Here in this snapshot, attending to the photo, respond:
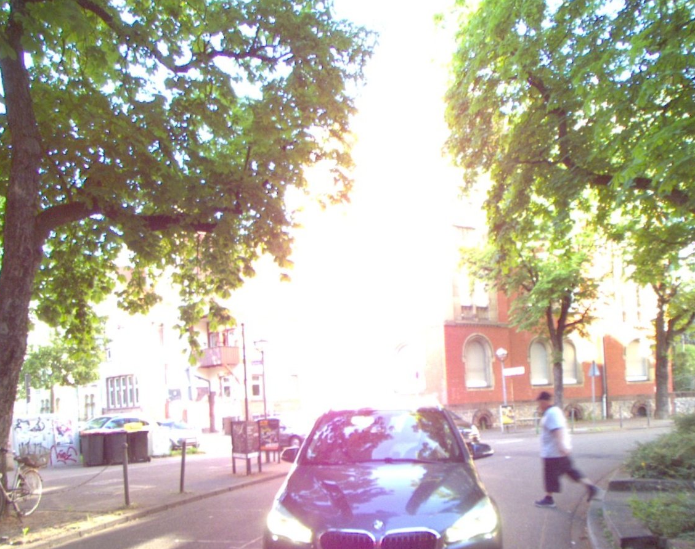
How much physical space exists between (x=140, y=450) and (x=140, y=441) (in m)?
0.30

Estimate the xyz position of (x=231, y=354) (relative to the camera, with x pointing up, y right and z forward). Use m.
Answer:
(-5.80, -8.33, 40.47)

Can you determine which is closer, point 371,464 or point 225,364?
point 371,464

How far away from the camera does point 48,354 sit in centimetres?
3004

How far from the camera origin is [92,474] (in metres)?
14.3

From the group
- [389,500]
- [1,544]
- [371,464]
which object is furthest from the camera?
[1,544]

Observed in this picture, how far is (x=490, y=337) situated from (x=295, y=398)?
21.1 m

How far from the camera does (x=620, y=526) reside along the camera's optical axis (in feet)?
18.1

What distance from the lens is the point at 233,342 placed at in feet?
147

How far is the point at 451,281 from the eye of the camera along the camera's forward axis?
90.0ft

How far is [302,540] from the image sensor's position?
3.60m

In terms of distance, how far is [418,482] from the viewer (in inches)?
175

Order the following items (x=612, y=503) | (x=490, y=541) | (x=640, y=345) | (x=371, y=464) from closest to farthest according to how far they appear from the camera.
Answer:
(x=490, y=541) → (x=371, y=464) → (x=612, y=503) → (x=640, y=345)

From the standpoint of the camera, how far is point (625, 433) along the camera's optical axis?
72.3ft

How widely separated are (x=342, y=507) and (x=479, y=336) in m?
24.8

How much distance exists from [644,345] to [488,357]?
35.2 ft

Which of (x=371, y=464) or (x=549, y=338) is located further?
(x=549, y=338)

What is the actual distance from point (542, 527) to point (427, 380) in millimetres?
20316

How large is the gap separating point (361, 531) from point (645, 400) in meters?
32.5

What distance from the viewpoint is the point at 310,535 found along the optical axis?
3.64 metres

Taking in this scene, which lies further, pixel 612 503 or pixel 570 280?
pixel 570 280

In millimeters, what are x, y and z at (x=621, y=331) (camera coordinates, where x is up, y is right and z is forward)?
(-3259, 15364, 31677)

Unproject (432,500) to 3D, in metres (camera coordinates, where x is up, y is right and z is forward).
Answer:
(-1.70, 0.66, 4.04)
